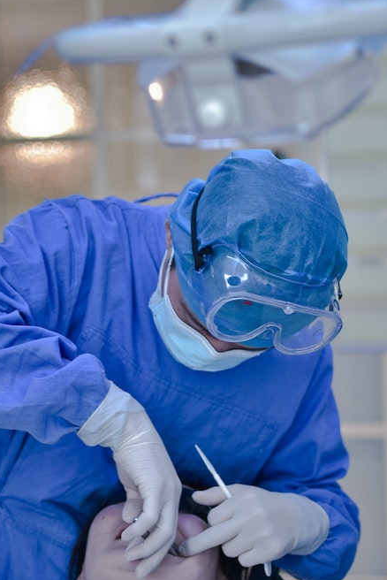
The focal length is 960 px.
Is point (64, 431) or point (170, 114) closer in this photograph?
point (64, 431)

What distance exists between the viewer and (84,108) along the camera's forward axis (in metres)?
3.14

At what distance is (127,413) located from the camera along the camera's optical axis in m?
1.25

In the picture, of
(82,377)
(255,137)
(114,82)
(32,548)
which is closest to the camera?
(82,377)

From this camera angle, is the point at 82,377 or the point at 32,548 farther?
the point at 32,548

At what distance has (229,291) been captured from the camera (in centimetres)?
122

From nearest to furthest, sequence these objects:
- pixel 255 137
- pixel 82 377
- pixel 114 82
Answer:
1. pixel 82 377
2. pixel 255 137
3. pixel 114 82

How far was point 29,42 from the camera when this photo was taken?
3.15 m

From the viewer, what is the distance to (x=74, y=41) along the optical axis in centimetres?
140

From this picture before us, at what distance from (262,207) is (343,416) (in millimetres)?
2057

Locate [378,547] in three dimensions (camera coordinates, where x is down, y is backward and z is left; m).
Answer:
(0.84, -3.16, -0.60)

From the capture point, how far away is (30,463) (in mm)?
1408

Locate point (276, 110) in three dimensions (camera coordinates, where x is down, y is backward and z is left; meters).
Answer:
(-0.30, -1.60, -0.14)

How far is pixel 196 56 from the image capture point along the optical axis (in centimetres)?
134

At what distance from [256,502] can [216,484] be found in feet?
0.53

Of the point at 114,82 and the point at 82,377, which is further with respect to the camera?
the point at 114,82

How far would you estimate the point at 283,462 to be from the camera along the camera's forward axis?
1.52m

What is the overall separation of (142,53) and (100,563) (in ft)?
2.47

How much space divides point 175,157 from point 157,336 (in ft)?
5.91

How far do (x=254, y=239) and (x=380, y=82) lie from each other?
75.6 inches

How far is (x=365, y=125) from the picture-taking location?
3.00 m

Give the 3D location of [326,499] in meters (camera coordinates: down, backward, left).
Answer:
(0.32, -1.50, -0.21)

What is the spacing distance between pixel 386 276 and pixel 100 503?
173cm
